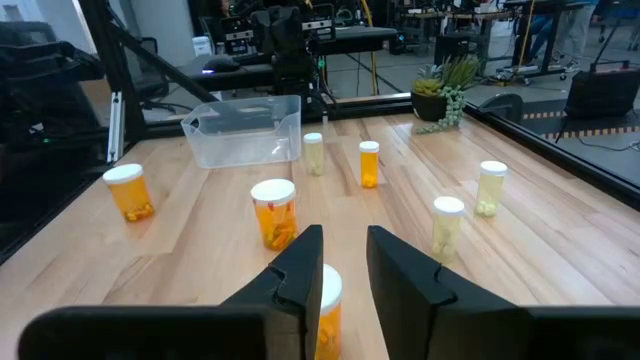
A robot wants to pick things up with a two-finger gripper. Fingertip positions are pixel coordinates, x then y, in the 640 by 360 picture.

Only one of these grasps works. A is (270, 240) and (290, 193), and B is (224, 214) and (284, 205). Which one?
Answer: A

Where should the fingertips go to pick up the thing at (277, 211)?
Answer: [[246, 219], [307, 209]]

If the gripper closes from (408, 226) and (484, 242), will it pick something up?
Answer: Yes

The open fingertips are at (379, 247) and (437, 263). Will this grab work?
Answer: No

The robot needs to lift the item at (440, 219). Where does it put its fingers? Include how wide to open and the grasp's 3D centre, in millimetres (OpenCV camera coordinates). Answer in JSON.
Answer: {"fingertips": [[426, 236], [463, 225]], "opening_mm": 42, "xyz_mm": [120, 46, 309]}

